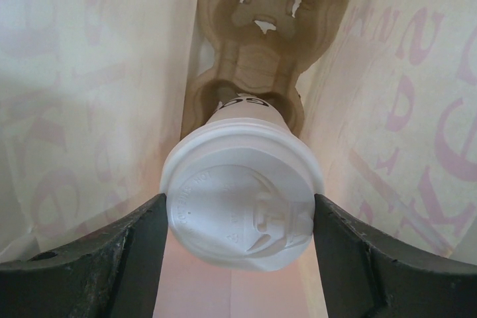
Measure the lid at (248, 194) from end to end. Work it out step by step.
Physical span ≈ 7.4 cm
Endpoints: (163, 173), (314, 211)
Span in the image = √((314 − 163)² + (211 − 173)²) = 156 px
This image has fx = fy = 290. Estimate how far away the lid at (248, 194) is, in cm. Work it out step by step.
Distance from the camera = focal length × physical span / span in the image = 290 × 7.4 / 156 = 13.8 cm
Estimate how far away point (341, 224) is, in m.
0.10
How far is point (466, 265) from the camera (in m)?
0.06
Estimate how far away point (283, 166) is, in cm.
12.6
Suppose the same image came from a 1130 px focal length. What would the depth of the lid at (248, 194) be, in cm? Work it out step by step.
Distance from the camera = focal length × physical span / span in the image = 1130 × 7.4 / 156 = 53.6 cm
